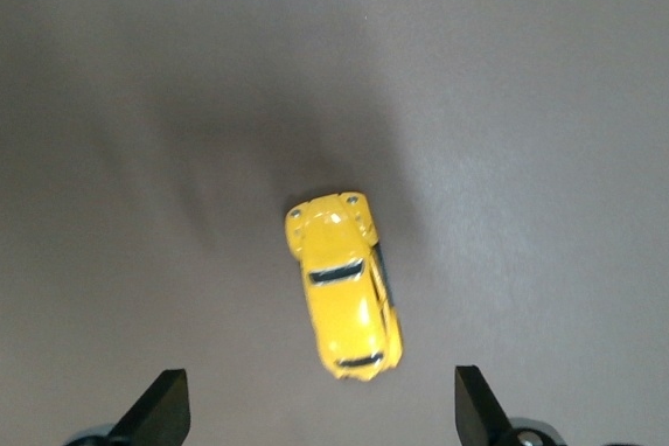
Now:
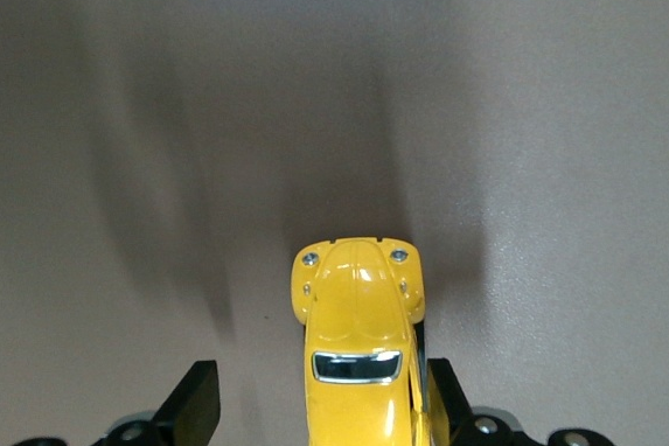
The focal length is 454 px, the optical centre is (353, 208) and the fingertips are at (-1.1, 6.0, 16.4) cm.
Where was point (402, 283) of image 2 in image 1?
[357, 216]
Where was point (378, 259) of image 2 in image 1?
[340, 206]
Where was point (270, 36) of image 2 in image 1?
[244, 75]
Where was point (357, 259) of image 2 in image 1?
[326, 208]
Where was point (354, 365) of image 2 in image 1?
[335, 273]
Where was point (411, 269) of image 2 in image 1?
[361, 207]
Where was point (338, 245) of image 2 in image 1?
[313, 202]
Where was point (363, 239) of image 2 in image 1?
[329, 196]
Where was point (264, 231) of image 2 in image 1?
[262, 205]
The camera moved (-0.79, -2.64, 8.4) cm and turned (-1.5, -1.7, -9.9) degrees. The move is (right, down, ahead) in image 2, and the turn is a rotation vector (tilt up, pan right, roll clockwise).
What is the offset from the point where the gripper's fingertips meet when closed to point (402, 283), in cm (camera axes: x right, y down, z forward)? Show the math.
In image 1: (357, 216)
Lens distortion: small
Without the rotation = (357, 216) rotated by (1.5, 1.7, 9.9) degrees = (370, 206)
Disparity in y = 206 - 283 = -77 px
Pixels from centre = 206 - 208 = -2 px
Depth = (focal length * move down - pixels from centre * move ahead) / disparity = (454 * (-2.64) - (-2) * 8.4) / (-77) = (-1198.56 - (-16.8)) / (-77) = -1181.76 / (-77) = 15.3 cm
Right of the camera = (x - centre x) * depth / focal length = (402 - 353) * 15.3 / 454 = 1.7 cm
Down from the camera = (y - centre y) * depth / focal length = (283 - 208) * 15.3 / 454 = 2.5 cm
Offset = (right, down, depth) - fingertips = (1.7, 2.5, 15.3) - (-1.1, 6.0, 16.4) = (2.8, -3.5, -1.1) cm
Between the fingers? no
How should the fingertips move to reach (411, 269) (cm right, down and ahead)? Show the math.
In image 1: (361, 207)
Lens distortion: small
Without the rotation = (361, 207) rotated by (1.5, 1.7, 9.9) degrees = (376, 198)
Disparity in y = 198 - 269 = -71 px
Pixels from centre = 198 - 208 = -10 px
Depth = (focal length * move down - pixels from centre * move ahead) / disparity = (454 * (-2.64) - (-10) * 8.4) / (-71) = (-1198.56 - (-84)) / (-71) = -1114.56 / (-71) = 15.7 cm
Right of the camera = (x - centre x) * depth / focal length = (411 - 353) * 15.7 / 454 = 2.0 cm
Down from the camera = (y - centre y) * depth / focal length = (269 - 208) * 15.7 / 454 = 2.1 cm
Offset = (right, down, depth) - fingertips = (2.0, 2.1, 15.7) - (-1.1, 6.0, 16.4) = (3.1, -3.9, -0.7) cm
Between the fingers? no
